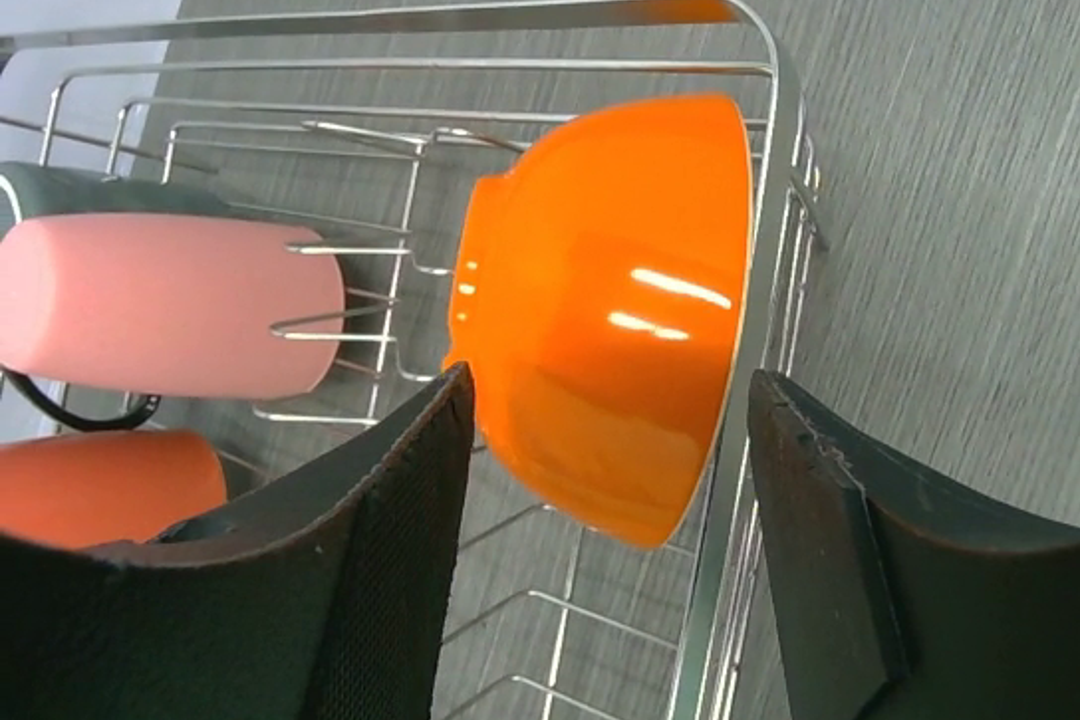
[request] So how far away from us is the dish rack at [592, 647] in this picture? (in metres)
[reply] 0.290 m
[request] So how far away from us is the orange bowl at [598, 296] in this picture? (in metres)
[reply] 0.157 m
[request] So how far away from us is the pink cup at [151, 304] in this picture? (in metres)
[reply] 0.275 m
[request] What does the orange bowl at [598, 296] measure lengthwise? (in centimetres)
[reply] 9.7 cm
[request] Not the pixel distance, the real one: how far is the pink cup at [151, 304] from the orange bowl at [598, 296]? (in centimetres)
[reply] 20.2 cm
